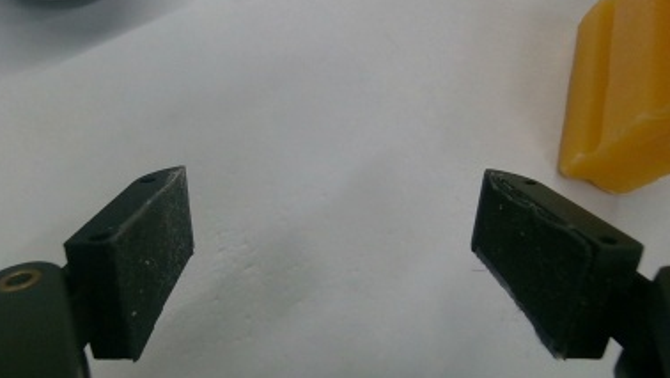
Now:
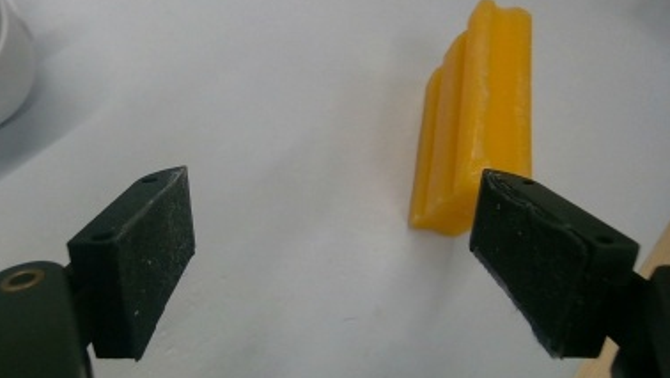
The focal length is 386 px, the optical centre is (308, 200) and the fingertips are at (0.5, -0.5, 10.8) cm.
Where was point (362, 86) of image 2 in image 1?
[500, 15]
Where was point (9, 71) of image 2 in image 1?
out of view
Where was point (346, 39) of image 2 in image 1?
out of view
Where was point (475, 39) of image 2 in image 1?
out of view
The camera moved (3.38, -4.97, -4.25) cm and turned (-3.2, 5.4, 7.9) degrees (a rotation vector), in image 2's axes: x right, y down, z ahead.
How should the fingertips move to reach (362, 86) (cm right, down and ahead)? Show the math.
Match in image 1: (500, 15)
Lens distortion: small
Corrected for the turn = (500, 15) rotated by (3.2, -5.4, -7.9) degrees = (434, -27)
Parallax in y = -27 − 86 = -113 px
Pixels from centre = -27 − 200 = -227 px
Depth = (focal length × move down − pixels from centre × move ahead) ÷ parallax = (386 × (-4.97) − (-227) × (-4.25)) ÷ (-113) = (-1918.42 − 964.75) ÷ (-113) = -2883.17 ÷ (-113) = 25.5 cm
Right of the camera = (x − centre x) × depth ÷ focal length = (362 − 308) × 25.5 ÷ 386 = 3.6 cm
Down from the camera = (y − centre y) × depth ÷ focal length = (86 − 200) × 25.5 ÷ 386 = -7.5 cm
Offset = (right, down, depth) − fingertips = (3.6, -7.5, 25.5) − (0.5, -0.5, 10.8) = (3.1, -7.0, 14.7) cm
Is that point where the fingertips would close? no
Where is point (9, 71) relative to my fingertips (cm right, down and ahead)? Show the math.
Match in image 1: out of view, so can't triangulate
Estimated depth ≈ 18.3 cm
Right of the camera ≈ -14.3 cm
Down from the camera ≈ -6.2 cm
Offset = (right, down, depth) − fingertips = (-14.3, -6.2, 18.3) − (0.5, -0.5, 10.8) = (-14.8, -5.7, 7.5) cm
Is that point where the fingertips would close? no
